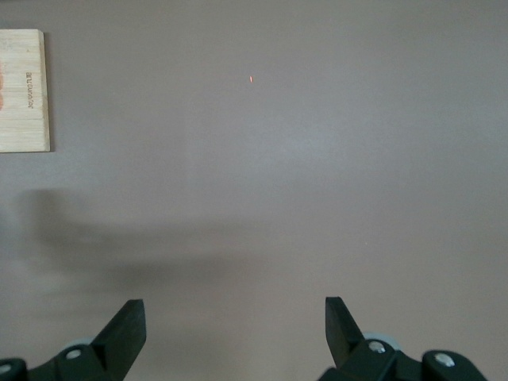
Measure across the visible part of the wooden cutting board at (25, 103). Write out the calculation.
Physical size ≈ 23.7 cm
Endpoints: (25, 29), (25, 151)
Apparent size = 151 - 29 = 122 px
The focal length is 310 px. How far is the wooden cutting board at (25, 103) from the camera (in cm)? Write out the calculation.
Distance = focal length · physical size / apparent size = 310 · 23.7 / 122 = 60.2 cm
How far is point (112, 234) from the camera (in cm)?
63.5
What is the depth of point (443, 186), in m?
0.63
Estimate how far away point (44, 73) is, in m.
0.61
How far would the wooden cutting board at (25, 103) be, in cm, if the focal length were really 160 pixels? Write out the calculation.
Distance = focal length · physical size / apparent size = 160 · 23.7 / 122 = 31.1 cm
